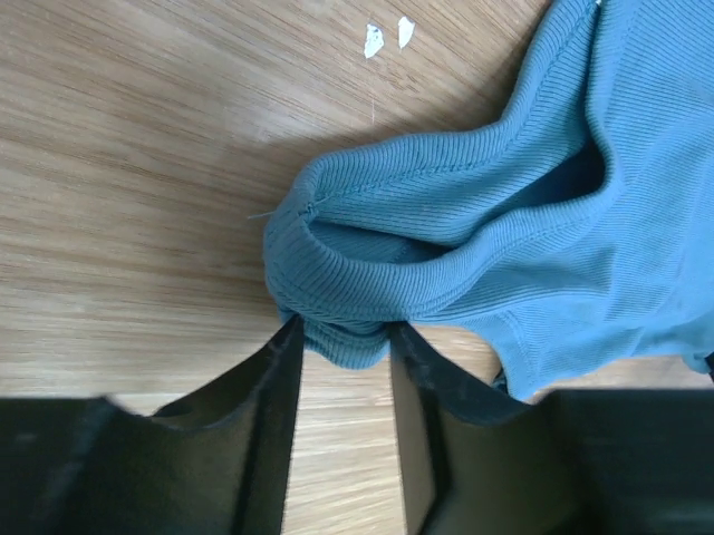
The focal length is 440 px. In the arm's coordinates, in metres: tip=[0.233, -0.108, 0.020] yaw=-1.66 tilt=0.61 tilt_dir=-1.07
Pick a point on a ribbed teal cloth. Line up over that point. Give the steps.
Ribbed teal cloth: pixel (549, 231)
Going straight down, the gripper lands at: (348, 323)
Gap right in the picture ~ 0.089 m
Gap up in the picture ~ 0.016 m
Picture right, in the arm's axes = (cos(yaw), sin(yaw)) = (cos(-1.66), sin(-1.66)) = (-0.089, -0.996)
Picture up, in the arm's axes = (-sin(yaw), cos(yaw)) = (0.996, -0.089)
Move = gap right * picture right + gap up * picture up = 0.089 * (-0.089, -0.996) + 0.016 * (0.996, -0.089) = (0.008, -0.090) m
Target = tip + move = (0.233, -0.108) + (0.008, -0.090) = (0.241, -0.198) m
Distance to move = sqrt(0.008**2 + (-0.090)**2) = 0.090 m
Lined up already (within 0.02 m)? 0.090 >= 0.02, so no
